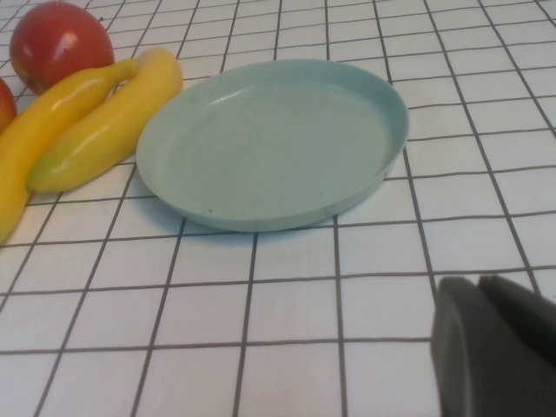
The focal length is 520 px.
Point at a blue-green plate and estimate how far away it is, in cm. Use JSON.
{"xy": [268, 138], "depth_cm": 38.2}
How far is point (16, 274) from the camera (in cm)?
31.7
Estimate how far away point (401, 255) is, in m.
0.291
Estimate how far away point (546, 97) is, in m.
0.383
